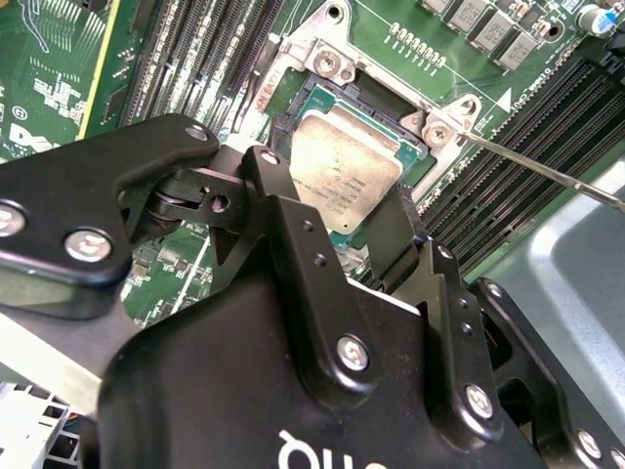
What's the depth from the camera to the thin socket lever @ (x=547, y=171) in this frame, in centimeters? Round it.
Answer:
The camera is 10 centimetres from the thin socket lever @ (x=547, y=171).
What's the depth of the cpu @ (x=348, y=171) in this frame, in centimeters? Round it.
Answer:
The camera is 14 centimetres from the cpu @ (x=348, y=171).
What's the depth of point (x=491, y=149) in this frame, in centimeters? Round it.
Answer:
The camera is 14 centimetres from point (x=491, y=149).
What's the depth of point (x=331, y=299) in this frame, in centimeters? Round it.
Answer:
The camera is 7 centimetres from point (x=331, y=299).
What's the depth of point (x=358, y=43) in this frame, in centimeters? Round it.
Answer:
The camera is 13 centimetres from point (x=358, y=43).
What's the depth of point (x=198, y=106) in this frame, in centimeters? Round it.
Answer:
The camera is 14 centimetres from point (x=198, y=106).
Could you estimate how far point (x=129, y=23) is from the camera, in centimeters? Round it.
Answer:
The camera is 11 centimetres from point (x=129, y=23).
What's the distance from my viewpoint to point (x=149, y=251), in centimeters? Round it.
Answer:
Close to 18 centimetres.
